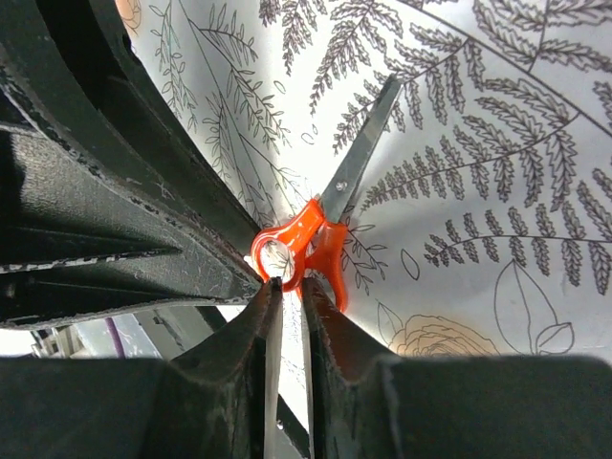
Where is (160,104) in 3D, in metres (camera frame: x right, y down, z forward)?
(-0.045, -0.038, 0.126)

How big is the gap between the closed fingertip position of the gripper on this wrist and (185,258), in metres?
0.042

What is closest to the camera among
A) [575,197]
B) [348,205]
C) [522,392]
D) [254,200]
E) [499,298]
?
[522,392]

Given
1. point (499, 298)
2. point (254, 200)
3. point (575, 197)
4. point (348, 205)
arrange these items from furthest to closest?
point (254, 200), point (348, 205), point (499, 298), point (575, 197)

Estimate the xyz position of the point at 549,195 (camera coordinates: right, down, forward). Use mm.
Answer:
(48, -7, 83)

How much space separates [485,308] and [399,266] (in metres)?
0.025

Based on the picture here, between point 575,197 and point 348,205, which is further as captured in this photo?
point 348,205

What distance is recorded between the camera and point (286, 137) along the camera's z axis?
127mm

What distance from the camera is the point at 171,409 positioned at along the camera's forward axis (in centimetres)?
4.0

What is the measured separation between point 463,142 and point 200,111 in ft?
0.329

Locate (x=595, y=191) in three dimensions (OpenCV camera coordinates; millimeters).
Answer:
(53, -7, 77)

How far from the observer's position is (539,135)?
0.079 metres

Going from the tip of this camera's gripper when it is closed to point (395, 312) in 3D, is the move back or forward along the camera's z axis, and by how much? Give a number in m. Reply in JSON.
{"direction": "back", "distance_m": 0.022}

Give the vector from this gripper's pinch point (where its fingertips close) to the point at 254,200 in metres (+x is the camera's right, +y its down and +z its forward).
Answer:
(-0.014, -0.031, 0.004)

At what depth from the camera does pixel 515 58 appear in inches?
3.01

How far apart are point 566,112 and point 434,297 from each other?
0.057 meters

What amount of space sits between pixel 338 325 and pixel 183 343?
209 millimetres

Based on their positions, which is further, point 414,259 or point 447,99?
point 414,259

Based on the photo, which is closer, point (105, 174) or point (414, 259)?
point (105, 174)

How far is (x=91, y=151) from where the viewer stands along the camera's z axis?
0.291 ft

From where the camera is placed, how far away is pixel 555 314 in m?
0.092

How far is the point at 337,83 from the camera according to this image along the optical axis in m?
0.106

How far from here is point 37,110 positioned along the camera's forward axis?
0.250 ft

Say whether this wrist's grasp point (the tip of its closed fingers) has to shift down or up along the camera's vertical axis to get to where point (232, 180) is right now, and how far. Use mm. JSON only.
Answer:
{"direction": "up", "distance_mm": 39}

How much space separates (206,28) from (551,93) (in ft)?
0.337

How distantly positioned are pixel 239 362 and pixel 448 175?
0.062 m

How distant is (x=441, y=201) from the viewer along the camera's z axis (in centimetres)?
10.0
